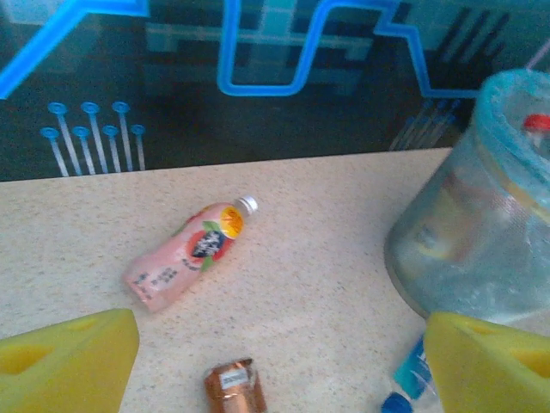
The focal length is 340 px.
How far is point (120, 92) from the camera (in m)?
0.427
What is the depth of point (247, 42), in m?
0.427
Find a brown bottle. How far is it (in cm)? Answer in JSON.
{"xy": [234, 390], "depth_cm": 33.4}
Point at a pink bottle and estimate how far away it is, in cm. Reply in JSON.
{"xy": [185, 253], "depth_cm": 41.7}
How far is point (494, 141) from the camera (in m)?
0.319
